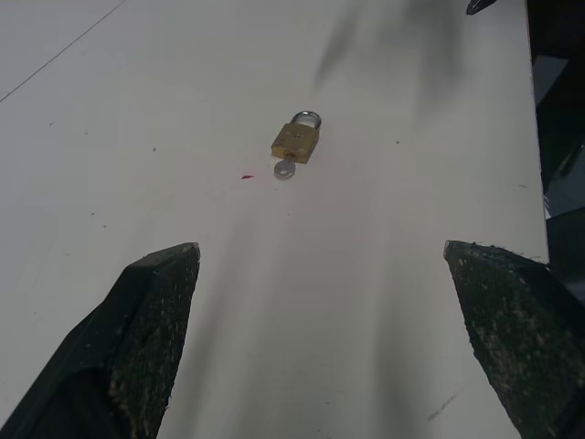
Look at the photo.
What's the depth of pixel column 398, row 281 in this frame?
approximately 17.2 centimetres
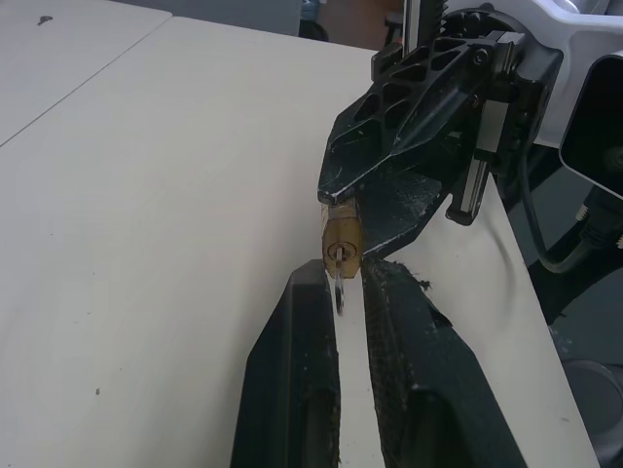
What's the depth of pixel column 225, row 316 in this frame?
approximately 20.7 centimetres
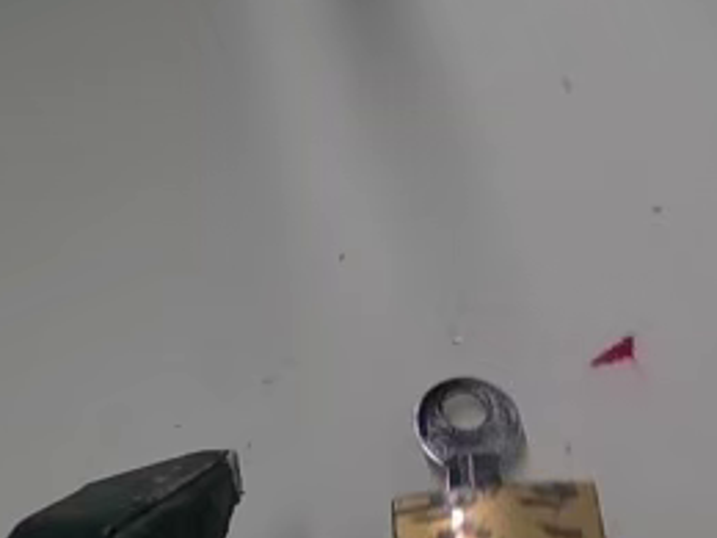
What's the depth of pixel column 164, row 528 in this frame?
approximately 8.3 centimetres
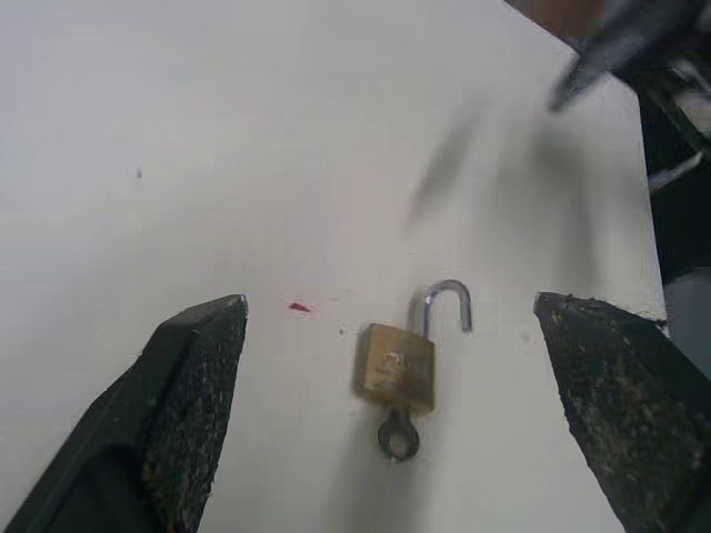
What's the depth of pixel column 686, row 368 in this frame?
approximately 6.5 centimetres
